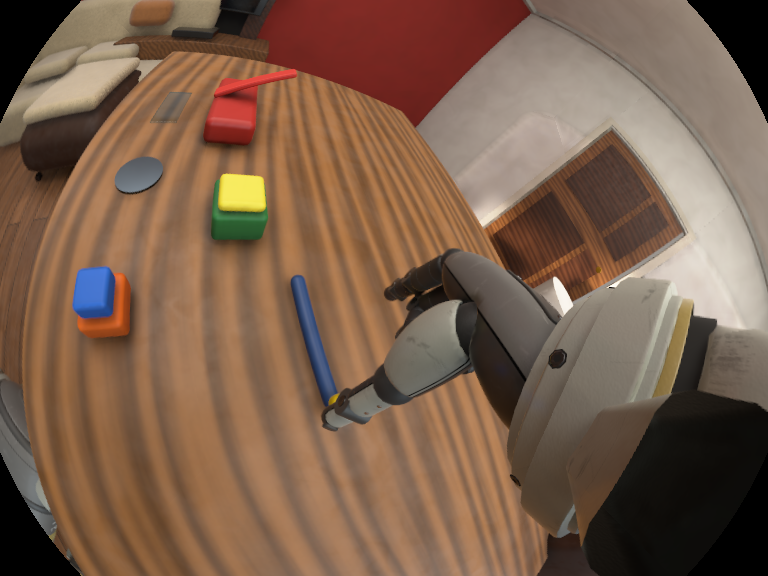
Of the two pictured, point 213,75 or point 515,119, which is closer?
point 213,75

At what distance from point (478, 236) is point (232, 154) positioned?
57.3cm

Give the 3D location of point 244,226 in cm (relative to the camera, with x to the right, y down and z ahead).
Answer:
(-14.1, -6.2, 22.3)

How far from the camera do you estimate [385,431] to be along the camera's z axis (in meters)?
0.24

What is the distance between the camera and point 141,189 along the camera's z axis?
17.8 centimetres

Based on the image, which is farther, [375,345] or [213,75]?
[213,75]

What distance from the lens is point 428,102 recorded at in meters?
2.84

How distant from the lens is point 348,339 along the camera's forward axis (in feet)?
0.87

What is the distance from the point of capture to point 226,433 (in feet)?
0.50

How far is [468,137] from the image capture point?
2.63 metres

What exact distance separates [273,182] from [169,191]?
0.14m

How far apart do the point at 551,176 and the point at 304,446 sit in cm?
284.4

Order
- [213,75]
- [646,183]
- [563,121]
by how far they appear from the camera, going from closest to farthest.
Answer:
[213,75]
[646,183]
[563,121]

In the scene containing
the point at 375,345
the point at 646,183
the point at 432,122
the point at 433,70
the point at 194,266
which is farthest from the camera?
the point at 432,122

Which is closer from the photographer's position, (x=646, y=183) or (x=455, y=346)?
(x=455, y=346)

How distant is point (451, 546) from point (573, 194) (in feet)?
8.65

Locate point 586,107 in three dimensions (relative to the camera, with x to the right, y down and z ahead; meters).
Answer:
(2.041, -1.819, 1.469)

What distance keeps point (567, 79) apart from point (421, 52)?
1721mm

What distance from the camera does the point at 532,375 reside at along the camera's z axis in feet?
0.14

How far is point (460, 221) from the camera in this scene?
0.59 meters

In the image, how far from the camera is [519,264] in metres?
2.31

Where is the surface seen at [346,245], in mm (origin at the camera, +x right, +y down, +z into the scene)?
(-50, -57, 329)

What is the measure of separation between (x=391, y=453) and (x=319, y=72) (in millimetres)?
3219
